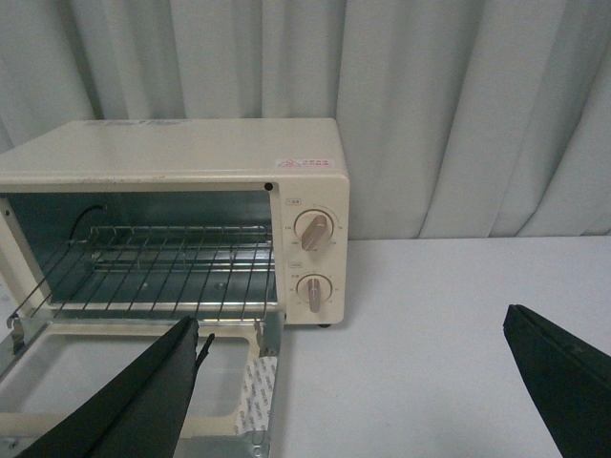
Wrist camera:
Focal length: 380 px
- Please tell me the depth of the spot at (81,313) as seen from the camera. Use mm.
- About 415 mm.
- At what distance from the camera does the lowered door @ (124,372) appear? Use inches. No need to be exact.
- About 3 in.
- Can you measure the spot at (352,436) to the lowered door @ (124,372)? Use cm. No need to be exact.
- About 31 cm.
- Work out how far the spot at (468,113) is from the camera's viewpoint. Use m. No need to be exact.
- About 0.48 m.
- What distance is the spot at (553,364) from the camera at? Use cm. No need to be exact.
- About 8 cm.
